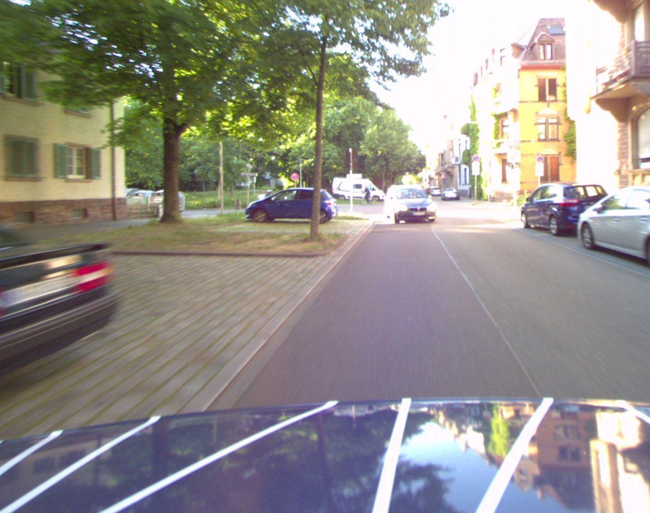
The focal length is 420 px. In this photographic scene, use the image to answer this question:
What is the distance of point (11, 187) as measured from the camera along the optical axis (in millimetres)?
16605

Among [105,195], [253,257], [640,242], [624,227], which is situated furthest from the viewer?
[105,195]

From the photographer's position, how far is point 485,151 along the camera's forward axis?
116 feet

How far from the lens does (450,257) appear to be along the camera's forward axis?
934 cm

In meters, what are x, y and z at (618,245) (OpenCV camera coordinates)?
(5.72, -0.16, 7.24)

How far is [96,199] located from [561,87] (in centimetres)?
3274

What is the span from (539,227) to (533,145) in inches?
915

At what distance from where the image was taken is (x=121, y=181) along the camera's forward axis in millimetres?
21917

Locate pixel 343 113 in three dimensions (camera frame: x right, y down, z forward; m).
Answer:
(2.35, -16.21, 46.16)

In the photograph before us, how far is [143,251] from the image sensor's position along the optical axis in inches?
439

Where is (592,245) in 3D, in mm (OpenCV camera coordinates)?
(6028, -192, 8490)

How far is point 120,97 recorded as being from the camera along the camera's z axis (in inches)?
573

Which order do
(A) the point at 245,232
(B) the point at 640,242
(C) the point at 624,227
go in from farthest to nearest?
(A) the point at 245,232 → (C) the point at 624,227 → (B) the point at 640,242

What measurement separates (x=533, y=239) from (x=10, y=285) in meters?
12.4

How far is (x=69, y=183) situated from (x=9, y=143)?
2.82 m

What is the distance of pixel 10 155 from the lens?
16397 mm

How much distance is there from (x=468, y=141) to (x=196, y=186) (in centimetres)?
3880

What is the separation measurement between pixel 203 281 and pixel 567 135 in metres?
32.9

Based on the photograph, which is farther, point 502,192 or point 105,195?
point 502,192

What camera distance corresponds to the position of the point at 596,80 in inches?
480

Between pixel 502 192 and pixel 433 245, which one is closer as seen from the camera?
pixel 433 245

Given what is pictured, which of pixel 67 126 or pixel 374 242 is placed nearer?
pixel 374 242

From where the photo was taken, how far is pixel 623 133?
12.5m
